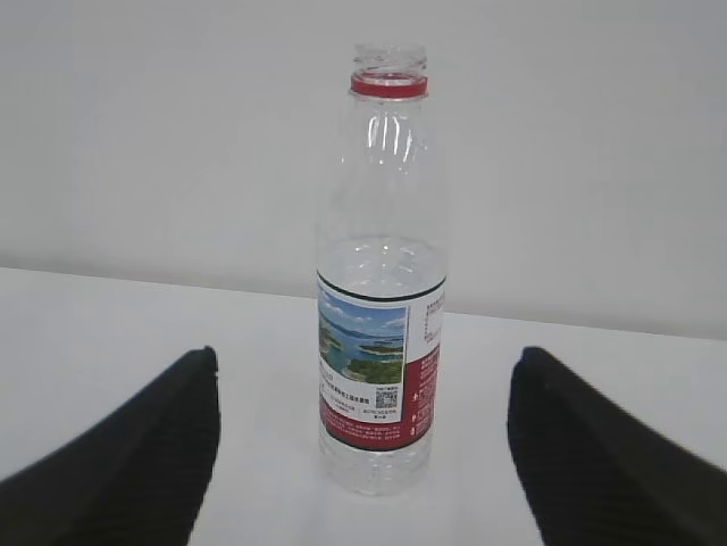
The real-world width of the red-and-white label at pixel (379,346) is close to 5.8 cm.
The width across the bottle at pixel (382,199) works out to 5.8 cm.
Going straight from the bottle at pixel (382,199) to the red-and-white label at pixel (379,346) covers 6.7 cm.
